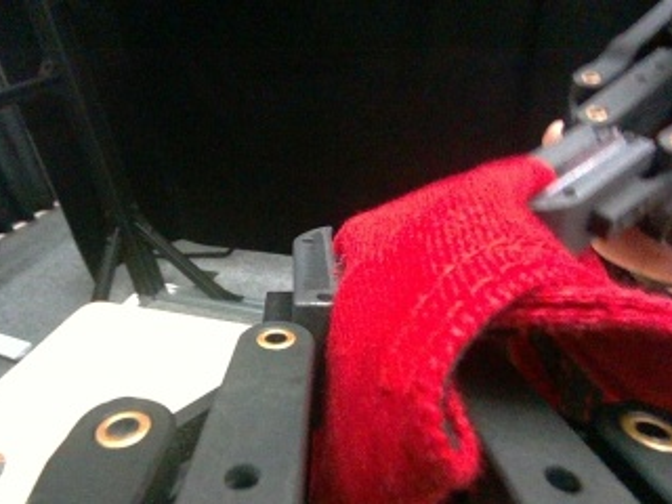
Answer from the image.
* **depth of pixel [124, 225]:** 1.45 m
* **depth to pixel [122, 215]:** 1.43 m
* **nearest pick (pixel [408, 34], the red fabric at pixel [437, 305]):** the red fabric at pixel [437, 305]
* **the red fabric at pixel [437, 305] → pixel [122, 215] length:** 1.54 m
* **pixel [232, 301] z-depth:** 1.58 m
* **pixel [232, 301] / pixel [124, 225] distance:** 0.44 m
* **measured depth of pixel [133, 156]:** 1.45 m
* **distance between pixel [513, 122] and pixel [408, 34]:** 0.31 m
